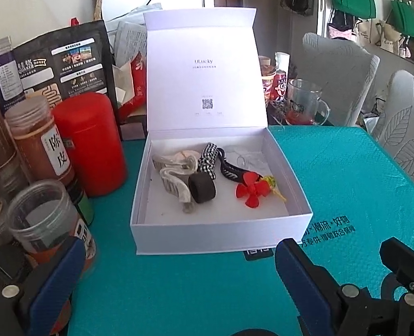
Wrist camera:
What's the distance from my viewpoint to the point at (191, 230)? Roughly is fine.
Roughly 27 cm from the viewpoint.

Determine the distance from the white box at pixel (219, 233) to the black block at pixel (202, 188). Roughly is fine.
It comes to 9 cm.

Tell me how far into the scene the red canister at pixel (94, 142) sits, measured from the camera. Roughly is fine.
I'd say 33 cm.

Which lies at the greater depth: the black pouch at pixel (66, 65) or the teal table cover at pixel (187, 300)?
That's the black pouch.

